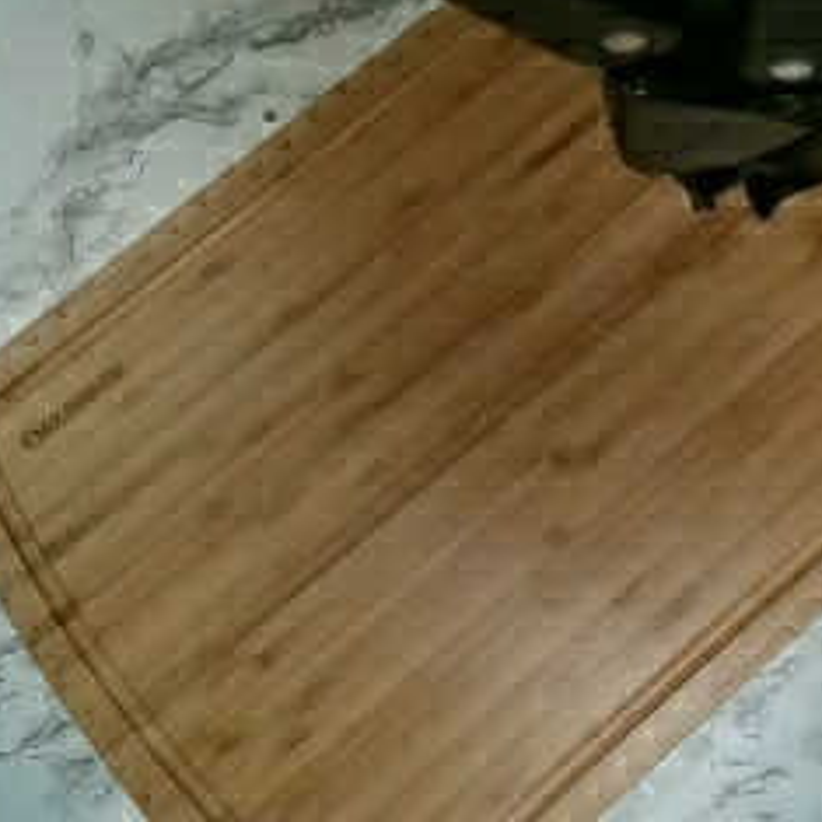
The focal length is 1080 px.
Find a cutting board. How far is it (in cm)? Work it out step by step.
Location: (459, 445)
Opposite edges: (287, 127), (733, 688)
Size in the image = sqrt((733 - 287)^2 + (688 - 127)^2) = 717 px
Real size: about 29.3 cm
Distance from the camera = focal length * real size / size in the image = 1080 * 29.3 / 717 = 44.1 cm
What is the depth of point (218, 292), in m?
0.45
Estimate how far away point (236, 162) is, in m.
0.47
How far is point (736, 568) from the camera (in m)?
0.41
